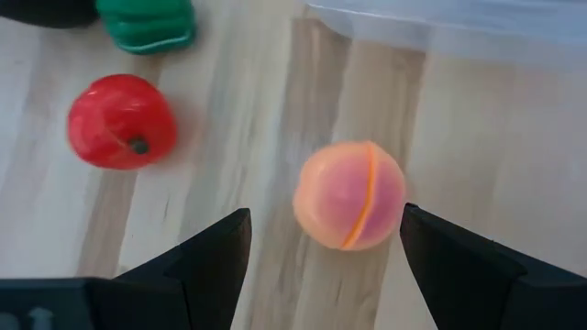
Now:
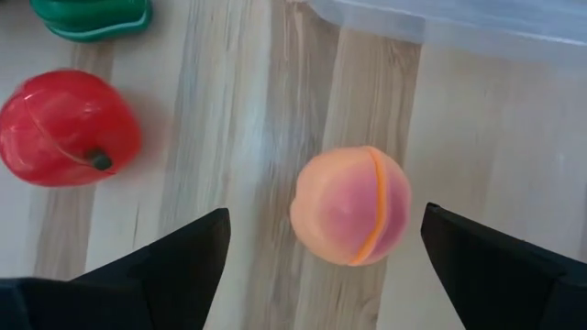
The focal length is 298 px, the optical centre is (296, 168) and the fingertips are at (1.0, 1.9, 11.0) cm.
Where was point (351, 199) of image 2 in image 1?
[345, 186]
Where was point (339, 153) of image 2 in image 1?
[339, 146]
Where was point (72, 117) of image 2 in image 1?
[122, 110]
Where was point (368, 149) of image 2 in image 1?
[367, 143]
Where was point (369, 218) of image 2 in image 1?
[358, 204]
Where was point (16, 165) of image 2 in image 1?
[79, 147]
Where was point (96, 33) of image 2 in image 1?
[149, 47]
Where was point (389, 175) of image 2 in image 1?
[380, 165]
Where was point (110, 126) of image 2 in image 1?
[150, 119]
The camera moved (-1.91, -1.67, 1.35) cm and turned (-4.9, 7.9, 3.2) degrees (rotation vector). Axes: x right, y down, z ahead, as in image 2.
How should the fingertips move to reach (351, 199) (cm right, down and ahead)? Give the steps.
Same point in image 1: (345, 186)
Lens distortion: small
Without the rotation = (345, 186) rotated by (4.9, -7.9, -3.2) degrees = (304, 159)
Disparity in x = 304 - 351 = -47 px
Pixels from centre = 304 - 296 = 8 px
Depth = (focal length * move right - pixels from centre * move ahead) / disparity = (298 * (-1.91) - 8 * 1.35) / (-47) = (-569.18 - 10.8) / (-47) = -579.98 / (-47) = 12.3 cm
Right of the camera = (x - centre x) * depth / focal length = (351 - 296) * 12.3 / 298 = 2.3 cm
Down from the camera = (y - centre y) * depth / focal length = (199 - 168) * 12.3 / 298 = 1.3 cm
From the fingertips = (right, down, depth) - fingertips = (2.3, 1.3, 12.3) - (1.0, 1.9, 11.0) = (1.3, -0.6, 1.3) cm
Between the fingers? maybe
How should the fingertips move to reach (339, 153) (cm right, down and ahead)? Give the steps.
Same point in image 1: (339, 146)
Lens distortion: small
Without the rotation = (339, 146) rotated by (4.9, -7.9, -3.2) degrees = (296, 119)
Disparity in x = 296 - 339 = -43 px
Pixels from centre = 296 - 296 = 0 px
Depth = (focal length * move right - pixels from centre * move ahead) / disparity = (298 * (-1.91) - 0 * 1.35) / (-43) = (-569.18 - 0) / (-43) = -569.18 / (-43) = 13.2 cm
Right of the camera = (x - centre x) * depth / focal length = (339 - 296) * 13.2 / 298 = 1.9 cm
Down from the camera = (y - centre y) * depth / focal length = (153 - 168) * 13.2 / 298 = -0.7 cm
From the fingertips = (right, down, depth) - fingertips = (1.9, -0.7, 13.2) - (1.0, 1.9, 11.0) = (0.9, -2.6, 2.2) cm
Between the fingers? no
